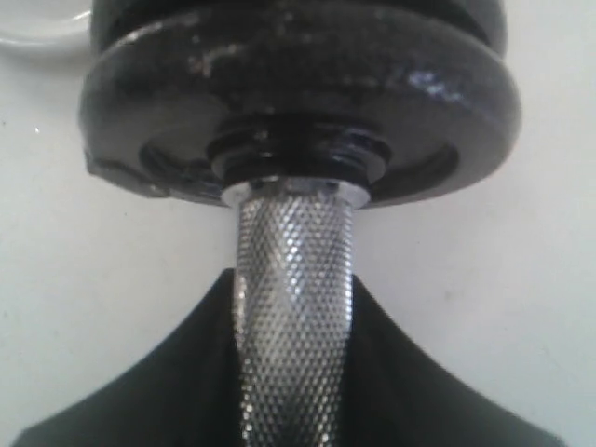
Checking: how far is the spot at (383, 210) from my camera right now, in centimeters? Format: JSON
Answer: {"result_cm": 18.1}
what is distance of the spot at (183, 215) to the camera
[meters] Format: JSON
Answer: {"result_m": 0.171}
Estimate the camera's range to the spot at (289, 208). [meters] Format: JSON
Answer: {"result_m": 0.082}
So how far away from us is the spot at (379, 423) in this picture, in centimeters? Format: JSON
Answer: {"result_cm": 7.0}
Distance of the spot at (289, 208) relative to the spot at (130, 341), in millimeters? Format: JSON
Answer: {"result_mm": 101}
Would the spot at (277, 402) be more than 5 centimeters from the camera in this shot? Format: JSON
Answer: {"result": true}
